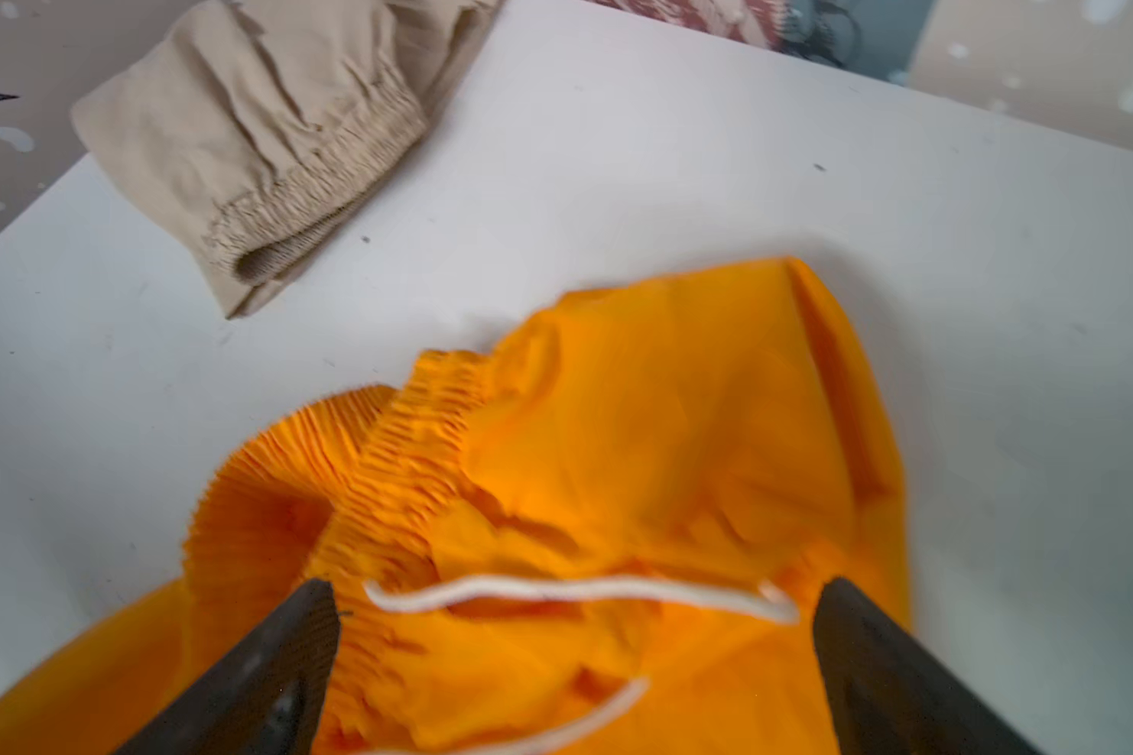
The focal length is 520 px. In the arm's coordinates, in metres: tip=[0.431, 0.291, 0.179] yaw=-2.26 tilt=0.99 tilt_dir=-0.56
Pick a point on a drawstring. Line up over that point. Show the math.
Drawstring: pixel (576, 592)
Where the gripper would land: (630, 607)
Error right in the picture ~ -0.017 m
Error up in the picture ~ 0.004 m
Picture right, in the arm's axes = (cos(yaw), sin(yaw)) = (cos(-2.26), sin(-2.26)) = (-0.636, -0.772)
Picture up, in the arm's axes = (-sin(yaw), cos(yaw)) = (0.772, -0.636)
Move = error right * picture right + error up * picture up = -0.017 * (-0.636, -0.772) + 0.004 * (0.772, -0.636) = (0.014, 0.011) m
New position = tip + move = (0.431, 0.291) + (0.014, 0.011) = (0.445, 0.302) m
Distance to move = sqrt(0.014**2 + 0.011**2) = 0.018 m
Lined up already (within 0.02 m)? 0.018 < 0.02, so yes
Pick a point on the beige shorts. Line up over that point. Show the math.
Beige shorts: pixel (259, 120)
Where the gripper would land: (630, 607)
Error right in the picture ~ -0.237 m
Error up in the picture ~ 0.278 m
Picture right, in the arm's axes = (cos(yaw), sin(yaw)) = (cos(-2.26), sin(-2.26)) = (-0.636, -0.772)
Picture up, in the arm's axes = (-sin(yaw), cos(yaw)) = (0.772, -0.636)
Move = error right * picture right + error up * picture up = -0.237 * (-0.636, -0.772) + 0.278 * (0.772, -0.636) = (0.365, 0.006) m
New position = tip + move = (0.431, 0.291) + (0.365, 0.006) = (0.796, 0.297) m
Distance to move = sqrt(0.365**2 + 0.006**2) = 0.365 m
Lined up already (within 0.02 m)? 0.365 >= 0.02, so no
